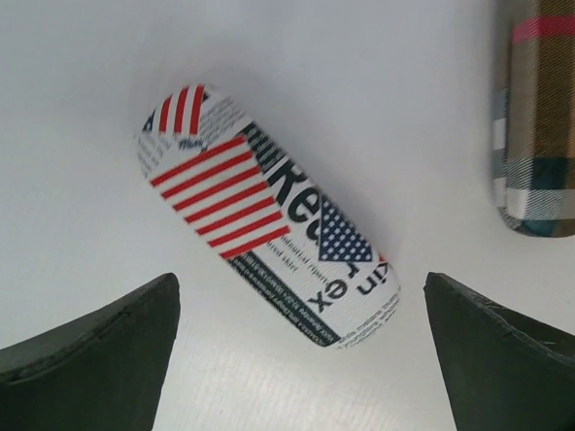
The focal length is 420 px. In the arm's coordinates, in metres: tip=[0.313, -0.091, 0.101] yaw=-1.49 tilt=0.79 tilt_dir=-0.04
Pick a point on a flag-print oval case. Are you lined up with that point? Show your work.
Flag-print oval case: at (228, 180)
Going straight down, the gripper lands at: (289, 260)
Offset right in the picture: about -0.029 m
Offset up in the picture: about 0.039 m
Picture right, in the arm's axes = (cos(yaw), sin(yaw)) = (cos(-1.49), sin(-1.49)) = (0.081, -0.997)
Picture up, in the arm's axes = (-sin(yaw), cos(yaw)) = (0.997, 0.081)
Move = offset right * picture right + offset up * picture up = -0.029 * (0.081, -0.997) + 0.039 * (0.997, 0.081) = (0.037, 0.032) m
New position = tip + move = (0.313, -0.091) + (0.037, 0.032) = (0.350, -0.059) m
Length of the move = sqrt(0.037^2 + 0.032^2) = 0.049 m
Lined up (within 0.02 m)? 0.049 >= 0.02, so no
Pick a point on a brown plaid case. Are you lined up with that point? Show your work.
Brown plaid case: at (560, 36)
Going straight down, the gripper lands at: (289, 260)
Offset right in the picture: about 0.134 m
Offset up in the picture: about 0.111 m
Picture right, in the arm's axes = (cos(yaw), sin(yaw)) = (cos(-1.49), sin(-1.49)) = (0.081, -0.997)
Picture up, in the arm's axes = (-sin(yaw), cos(yaw)) = (0.997, 0.081)
Move = offset right * picture right + offset up * picture up = 0.134 * (0.081, -0.997) + 0.111 * (0.997, 0.081) = (0.122, -0.125) m
New position = tip + move = (0.313, -0.091) + (0.122, -0.125) = (0.435, -0.216) m
Length of the move = sqrt(0.122^2 + (-0.125)^2) = 0.175 m
Lined up (within 0.02 m)? 0.175 >= 0.02, so no
